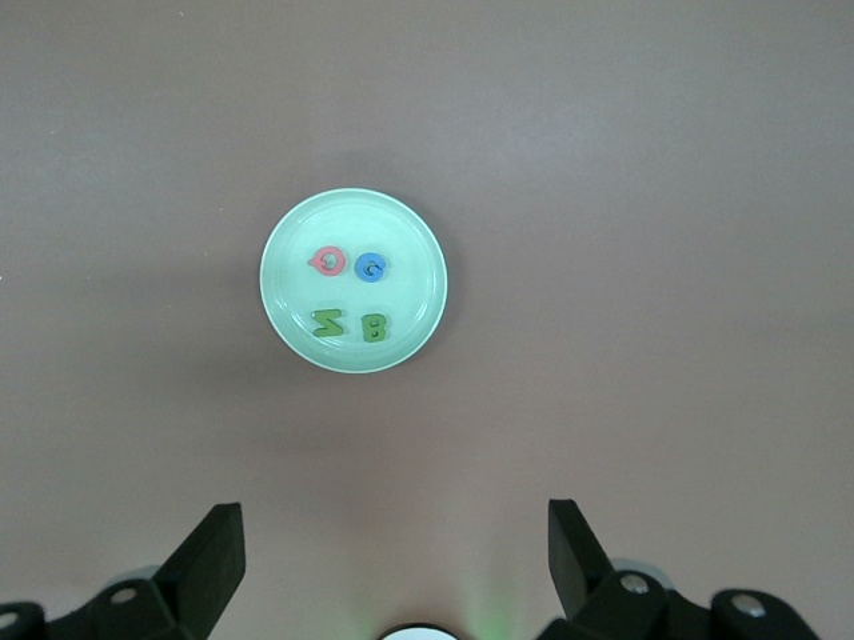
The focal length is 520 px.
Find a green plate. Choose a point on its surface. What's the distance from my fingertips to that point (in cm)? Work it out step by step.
Where the fingertips would meet: at (396, 510), depth ~ 16.4 cm
Green plate: at (354, 272), depth ~ 56.5 cm
Ahead = object depth - fingertip depth = 56.5 - 16.4 = 40.1 cm
Right of the fingertips ~ -7.2 cm
Down from the fingertips ~ -11.4 cm
Total distance = sqrt(ahead**2 + right**2 + down**2) = sqrt(40.1**2 + (-7.2)**2 + (-11.4)**2) = 42.3 cm
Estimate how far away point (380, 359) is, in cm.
57.7
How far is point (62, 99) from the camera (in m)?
0.527
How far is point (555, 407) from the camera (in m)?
0.608
